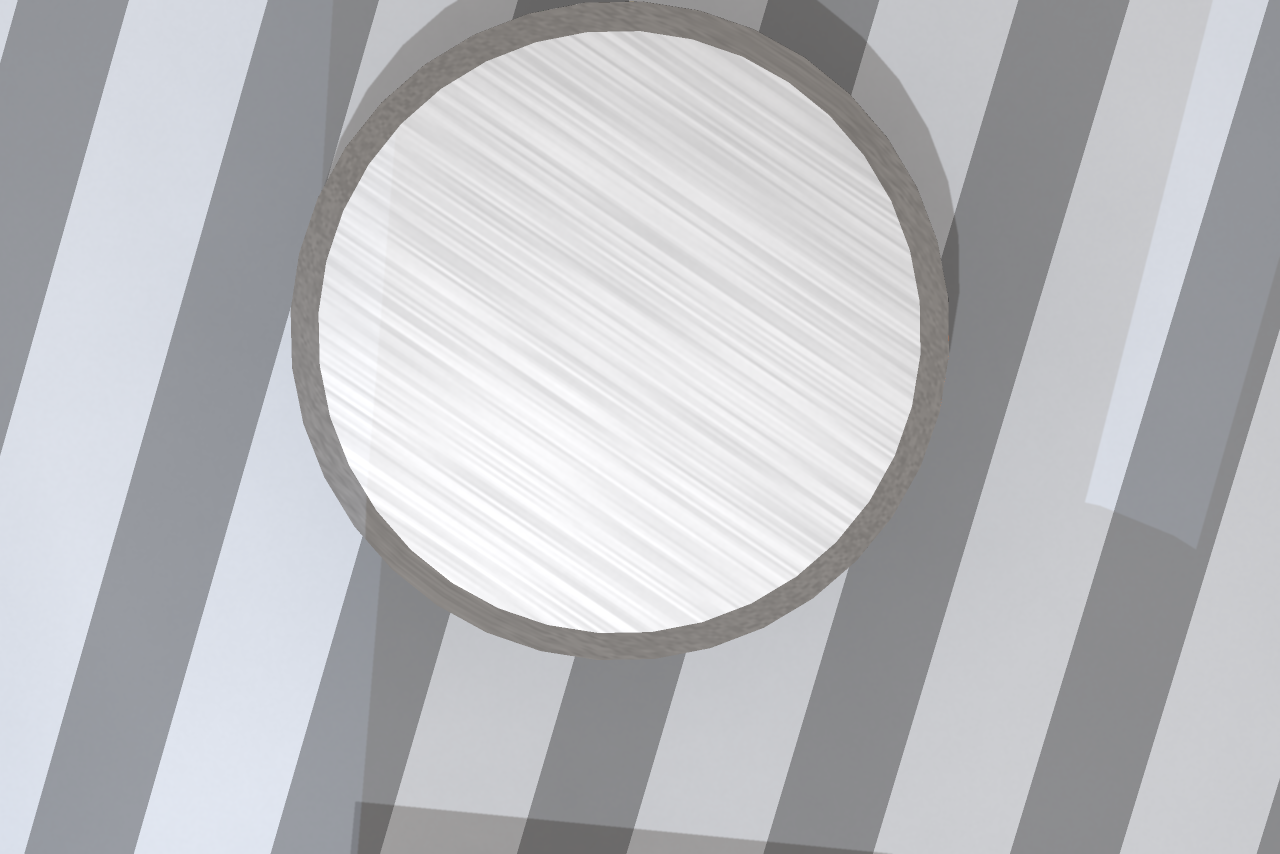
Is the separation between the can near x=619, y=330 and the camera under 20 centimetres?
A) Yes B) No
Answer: B)
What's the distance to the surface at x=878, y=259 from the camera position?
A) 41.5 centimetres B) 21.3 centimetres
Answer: A)
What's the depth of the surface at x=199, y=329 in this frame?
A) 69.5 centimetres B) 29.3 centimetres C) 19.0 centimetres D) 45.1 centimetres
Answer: D)
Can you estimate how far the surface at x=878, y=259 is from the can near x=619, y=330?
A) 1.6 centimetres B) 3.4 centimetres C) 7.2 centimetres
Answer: B)
